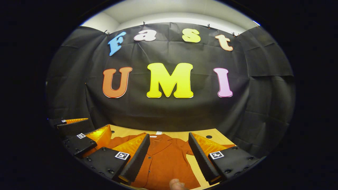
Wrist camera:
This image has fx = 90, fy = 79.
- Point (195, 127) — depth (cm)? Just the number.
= 74.7
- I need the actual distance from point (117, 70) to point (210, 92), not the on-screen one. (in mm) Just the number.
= 857
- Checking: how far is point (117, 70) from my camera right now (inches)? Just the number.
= 24.8
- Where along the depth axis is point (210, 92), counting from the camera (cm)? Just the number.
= 66.4
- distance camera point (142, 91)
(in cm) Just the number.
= 64.2
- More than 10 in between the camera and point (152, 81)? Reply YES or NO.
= YES
